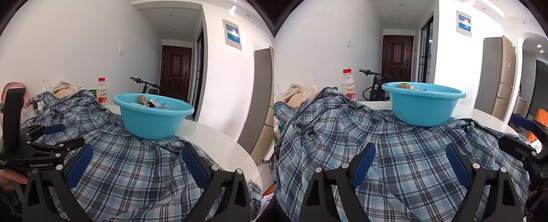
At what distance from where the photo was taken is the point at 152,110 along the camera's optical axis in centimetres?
27.2

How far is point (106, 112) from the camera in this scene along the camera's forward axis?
1.685ft

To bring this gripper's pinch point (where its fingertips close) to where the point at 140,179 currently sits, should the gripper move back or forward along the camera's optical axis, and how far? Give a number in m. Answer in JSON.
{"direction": "forward", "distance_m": 0.087}

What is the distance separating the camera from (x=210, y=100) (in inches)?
49.01

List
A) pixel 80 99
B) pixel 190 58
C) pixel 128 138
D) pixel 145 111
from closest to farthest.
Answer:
pixel 145 111 → pixel 128 138 → pixel 80 99 → pixel 190 58

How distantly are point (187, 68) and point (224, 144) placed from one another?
383.5cm

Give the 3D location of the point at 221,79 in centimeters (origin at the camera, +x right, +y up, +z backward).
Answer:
(117.3, 48.5, -105.0)

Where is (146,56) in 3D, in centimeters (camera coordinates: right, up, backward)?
(20.8, 132.1, -214.7)

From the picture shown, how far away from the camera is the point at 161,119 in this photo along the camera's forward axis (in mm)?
303

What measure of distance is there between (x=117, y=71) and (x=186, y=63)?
123.45 inches

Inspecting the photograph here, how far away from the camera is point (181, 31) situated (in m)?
2.229

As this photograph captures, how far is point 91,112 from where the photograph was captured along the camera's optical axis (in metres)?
0.463

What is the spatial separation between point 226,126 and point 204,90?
721 millimetres

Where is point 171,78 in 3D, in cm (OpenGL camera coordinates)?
(129.9, 137.1, -371.6)

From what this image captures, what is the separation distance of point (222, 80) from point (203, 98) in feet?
1.371

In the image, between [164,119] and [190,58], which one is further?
[190,58]

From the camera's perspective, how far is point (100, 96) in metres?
0.572

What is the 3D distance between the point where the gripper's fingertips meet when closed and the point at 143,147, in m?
0.208

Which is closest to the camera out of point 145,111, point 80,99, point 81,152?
point 81,152

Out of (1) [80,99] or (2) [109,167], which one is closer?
(2) [109,167]

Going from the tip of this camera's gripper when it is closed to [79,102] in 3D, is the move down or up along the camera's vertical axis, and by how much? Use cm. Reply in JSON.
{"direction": "up", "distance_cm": 9.7}

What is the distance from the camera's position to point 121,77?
1495 millimetres

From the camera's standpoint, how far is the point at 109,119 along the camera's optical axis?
1.566ft

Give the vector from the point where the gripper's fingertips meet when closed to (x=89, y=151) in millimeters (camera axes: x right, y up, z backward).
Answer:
(-52, -3, 30)

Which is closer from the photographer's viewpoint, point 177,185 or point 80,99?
point 177,185

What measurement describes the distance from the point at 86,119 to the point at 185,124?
1.529 ft

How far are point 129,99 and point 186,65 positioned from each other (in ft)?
12.520
